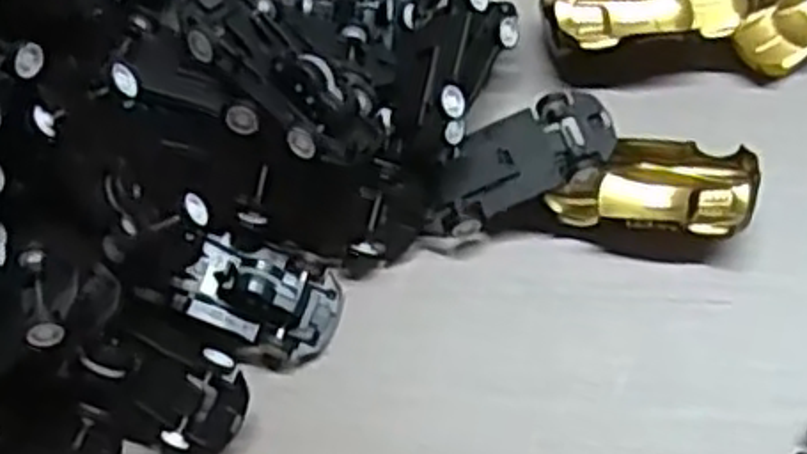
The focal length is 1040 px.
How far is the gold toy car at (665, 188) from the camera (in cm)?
31.7
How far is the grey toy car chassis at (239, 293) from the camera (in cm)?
30.2
